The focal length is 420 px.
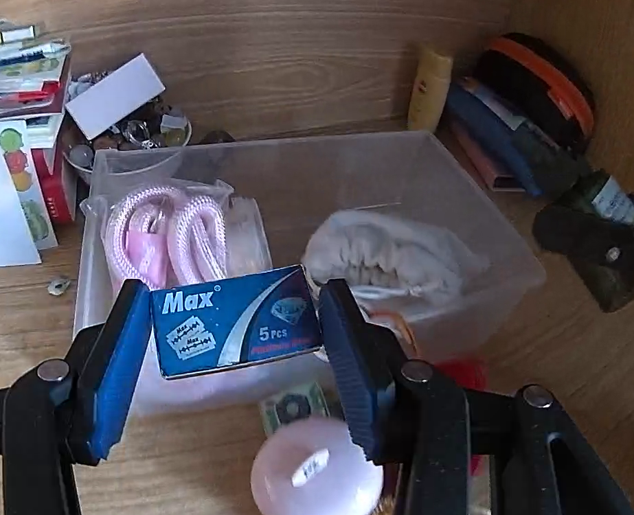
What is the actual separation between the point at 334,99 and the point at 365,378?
0.385 metres

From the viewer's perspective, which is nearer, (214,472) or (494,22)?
(214,472)

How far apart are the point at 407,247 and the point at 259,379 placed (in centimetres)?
10.4

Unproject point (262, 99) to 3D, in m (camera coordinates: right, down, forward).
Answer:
(-0.050, -0.152, 0.385)

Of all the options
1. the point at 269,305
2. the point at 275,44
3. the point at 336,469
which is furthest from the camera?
the point at 275,44

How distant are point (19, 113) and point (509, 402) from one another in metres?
0.288

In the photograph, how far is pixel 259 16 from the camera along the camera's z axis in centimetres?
32.4

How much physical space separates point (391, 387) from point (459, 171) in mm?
238

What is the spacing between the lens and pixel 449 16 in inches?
15.11

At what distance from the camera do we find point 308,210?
336 millimetres

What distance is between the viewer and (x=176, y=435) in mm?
209

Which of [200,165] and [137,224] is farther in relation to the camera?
[200,165]

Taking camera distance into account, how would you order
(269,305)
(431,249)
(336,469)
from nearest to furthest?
(269,305) < (336,469) < (431,249)

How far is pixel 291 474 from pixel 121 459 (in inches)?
3.82

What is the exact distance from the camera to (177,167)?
273 millimetres

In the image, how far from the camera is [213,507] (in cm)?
18.6

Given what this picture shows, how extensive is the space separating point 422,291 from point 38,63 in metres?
0.265

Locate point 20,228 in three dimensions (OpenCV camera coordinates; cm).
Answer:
(-20.6, -1.4, 24.3)

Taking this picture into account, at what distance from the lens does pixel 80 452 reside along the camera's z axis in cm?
6.2

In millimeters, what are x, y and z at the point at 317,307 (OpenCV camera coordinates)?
(0, 14, 116)

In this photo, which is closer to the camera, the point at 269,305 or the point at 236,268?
the point at 269,305

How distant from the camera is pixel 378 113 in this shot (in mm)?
453

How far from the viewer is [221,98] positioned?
1.201 feet
